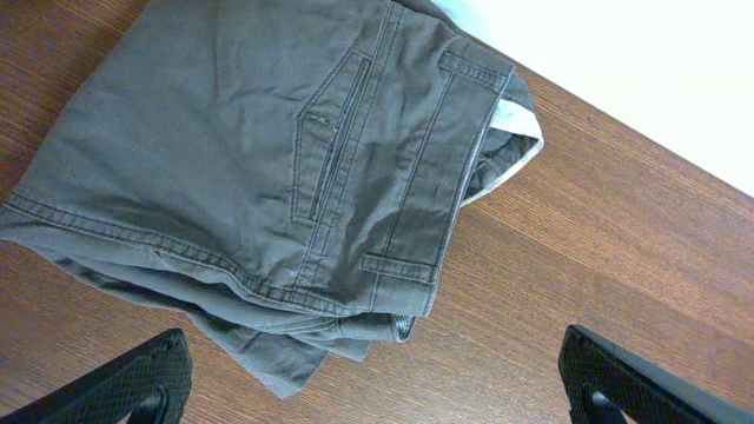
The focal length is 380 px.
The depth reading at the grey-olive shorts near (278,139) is 0.255m.
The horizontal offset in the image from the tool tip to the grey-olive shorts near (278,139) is 0.067m to the left.
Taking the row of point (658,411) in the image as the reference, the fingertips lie above it.
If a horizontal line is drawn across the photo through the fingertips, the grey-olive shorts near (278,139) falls above it.
